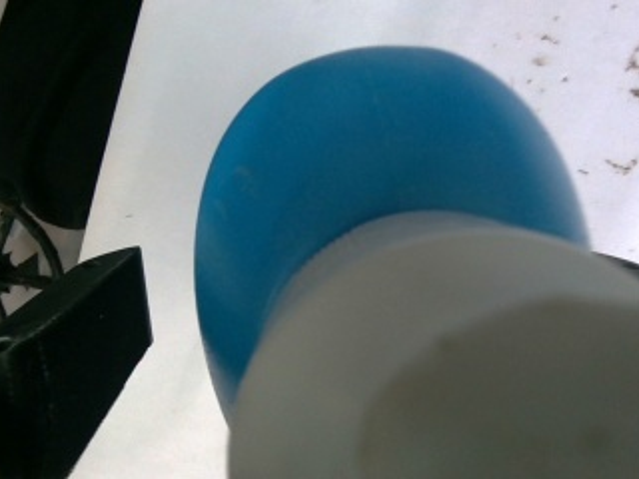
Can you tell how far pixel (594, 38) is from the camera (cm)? roughly 20.2 centimeters
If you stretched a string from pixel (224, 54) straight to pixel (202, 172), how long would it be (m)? roughly 0.056 meters
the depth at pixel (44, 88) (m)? roughly 0.279 meters
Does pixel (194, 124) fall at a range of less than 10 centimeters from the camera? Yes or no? no
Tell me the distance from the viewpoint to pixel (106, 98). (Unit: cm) roughly 28.5 centimeters
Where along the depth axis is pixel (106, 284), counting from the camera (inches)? roughly 3.3 inches
